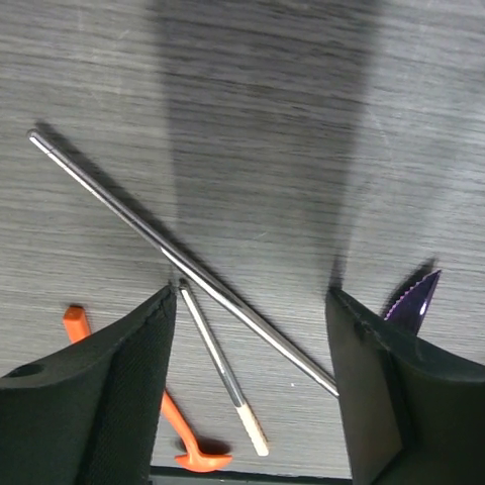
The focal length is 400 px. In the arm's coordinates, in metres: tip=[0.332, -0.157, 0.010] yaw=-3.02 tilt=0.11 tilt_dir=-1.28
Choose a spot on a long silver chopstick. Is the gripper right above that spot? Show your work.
Long silver chopstick: at (196, 273)
Going straight down, the gripper lands at: (254, 293)
Error right in the image ≈ -0.020 m
Error up in the image ≈ 0.012 m
Image right, in the arm's axes = (cos(yaw), sin(yaw)) = (cos(-3.02), sin(-3.02)) = (-0.993, -0.121)
Image up, in the arm's axes = (-sin(yaw), cos(yaw)) = (0.121, -0.993)
Move = error right * image right + error up * image up = -0.020 * (-0.993, -0.121) + 0.012 * (0.121, -0.993) = (0.021, -0.009) m
Target = tip + move = (0.332, -0.157) + (0.021, -0.009) = (0.353, -0.166) m
Length of the move = sqrt(0.021^2 + (-0.009)^2) = 0.023 m
Lined up (within 0.02 m)? 0.023 >= 0.02, so no
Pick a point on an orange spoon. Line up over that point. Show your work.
Orange spoon: at (198, 462)
Going straight down, the gripper lands at: (254, 293)
Error right in the image ≈ -0.039 m
Error up in the image ≈ -0.178 m
Image right, in the arm's axes = (cos(yaw), sin(yaw)) = (cos(-3.02), sin(-3.02)) = (-0.993, -0.121)
Image up, in the arm's axes = (-sin(yaw), cos(yaw)) = (0.121, -0.993)
Move = error right * image right + error up * image up = -0.039 * (-0.993, -0.121) + (-0.178) * (0.121, -0.993) = (0.017, 0.181) m
Target = tip + move = (0.332, -0.157) + (0.017, 0.181) = (0.349, 0.024) m
Length of the move = sqrt(0.017^2 + 0.181^2) = 0.182 m
Already lined up (within 0.02 m)? 0.182 >= 0.02, so no
